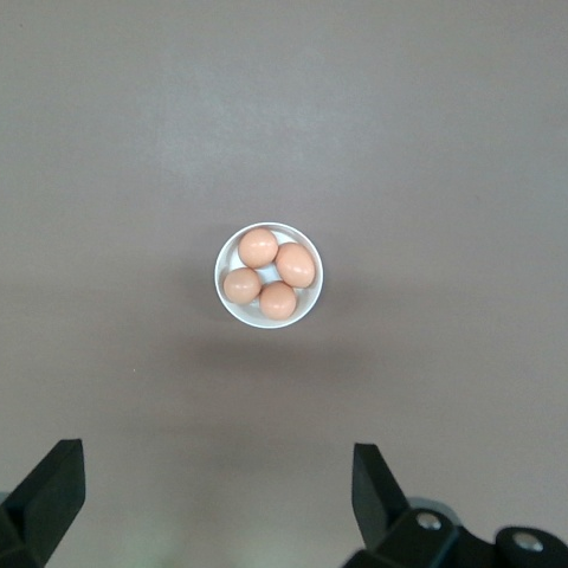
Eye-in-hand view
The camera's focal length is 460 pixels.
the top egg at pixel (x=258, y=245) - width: 4.3 cm.
